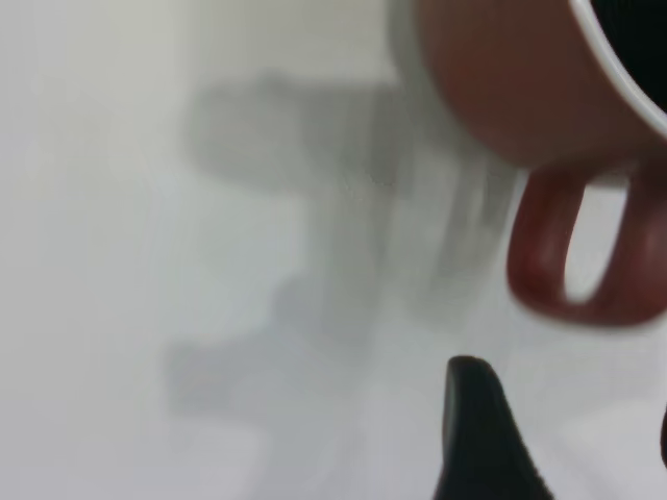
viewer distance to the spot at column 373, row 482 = 220 millimetres
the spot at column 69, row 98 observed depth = 187 millimetres
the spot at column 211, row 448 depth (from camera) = 215 millimetres
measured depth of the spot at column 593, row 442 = 220 millimetres
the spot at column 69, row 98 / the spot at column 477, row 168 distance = 123 millimetres
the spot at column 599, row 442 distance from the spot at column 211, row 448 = 132 millimetres
